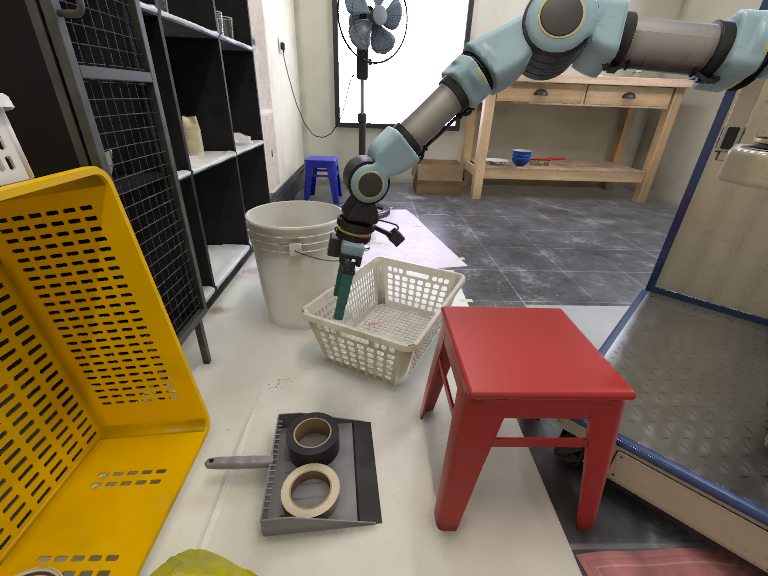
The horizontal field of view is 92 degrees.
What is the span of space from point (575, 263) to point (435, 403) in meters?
1.296

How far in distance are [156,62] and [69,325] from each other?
0.777 metres

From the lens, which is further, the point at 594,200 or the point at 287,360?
the point at 594,200

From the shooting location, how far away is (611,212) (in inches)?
107.23

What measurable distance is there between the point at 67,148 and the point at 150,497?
2.102 ft

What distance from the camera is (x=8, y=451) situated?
2.079 feet

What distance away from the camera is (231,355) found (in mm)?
1113

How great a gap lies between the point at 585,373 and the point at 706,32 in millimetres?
517

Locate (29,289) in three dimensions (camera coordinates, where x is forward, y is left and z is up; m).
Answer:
(0.676, 0.652, -0.003)

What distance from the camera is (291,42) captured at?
2749mm

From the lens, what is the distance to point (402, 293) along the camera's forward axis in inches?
53.82

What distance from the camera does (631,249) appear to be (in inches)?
80.29

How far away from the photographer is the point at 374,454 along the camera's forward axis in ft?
2.693

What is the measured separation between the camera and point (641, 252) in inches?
78.85

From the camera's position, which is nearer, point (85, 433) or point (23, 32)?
point (23, 32)

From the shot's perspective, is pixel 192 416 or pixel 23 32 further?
pixel 192 416

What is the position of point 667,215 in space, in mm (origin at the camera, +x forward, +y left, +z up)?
(2698, -2079, 532)

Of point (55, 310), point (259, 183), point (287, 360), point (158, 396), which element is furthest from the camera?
point (259, 183)

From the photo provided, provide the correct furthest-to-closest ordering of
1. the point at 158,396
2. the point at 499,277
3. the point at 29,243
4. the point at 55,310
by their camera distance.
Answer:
the point at 499,277 > the point at 158,396 > the point at 55,310 > the point at 29,243

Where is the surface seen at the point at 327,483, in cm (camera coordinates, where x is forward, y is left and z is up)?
(74.7, 11.5, -39.7)

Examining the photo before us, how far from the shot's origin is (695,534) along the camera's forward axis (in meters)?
0.652

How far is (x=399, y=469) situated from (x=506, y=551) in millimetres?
242

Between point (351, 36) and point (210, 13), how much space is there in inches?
31.66
